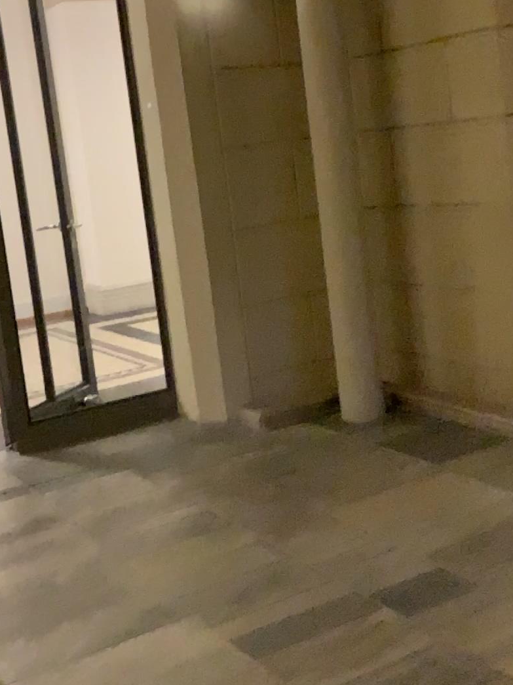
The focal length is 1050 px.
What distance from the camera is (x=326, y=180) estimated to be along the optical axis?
16.0 ft

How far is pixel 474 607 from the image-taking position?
10.2 feet

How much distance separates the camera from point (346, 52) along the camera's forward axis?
15.7 feet

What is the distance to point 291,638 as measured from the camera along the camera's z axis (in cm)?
307

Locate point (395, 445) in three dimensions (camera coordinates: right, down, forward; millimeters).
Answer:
(619, 457, 4752)

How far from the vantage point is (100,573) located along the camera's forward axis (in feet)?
11.9

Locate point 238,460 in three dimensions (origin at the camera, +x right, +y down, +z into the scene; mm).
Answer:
(-82, 519, 4713)

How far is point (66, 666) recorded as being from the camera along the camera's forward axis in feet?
9.96

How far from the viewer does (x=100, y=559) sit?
3748 millimetres

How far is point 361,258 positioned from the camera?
4.99m

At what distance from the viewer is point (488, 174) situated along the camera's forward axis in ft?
15.7

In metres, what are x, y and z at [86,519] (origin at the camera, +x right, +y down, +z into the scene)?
(-0.66, 0.68, 4.14)
